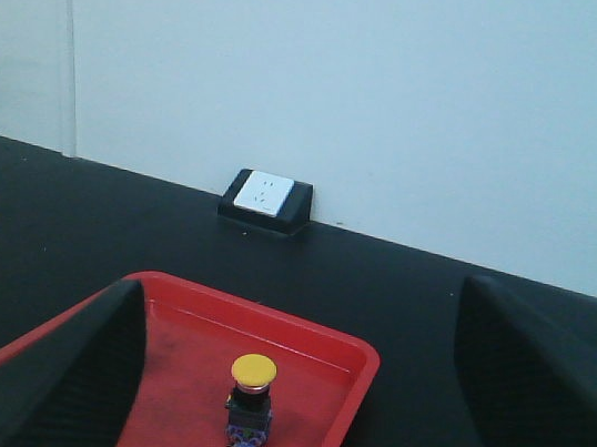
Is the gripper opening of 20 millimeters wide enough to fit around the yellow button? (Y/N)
N
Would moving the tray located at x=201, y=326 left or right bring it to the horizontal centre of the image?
right
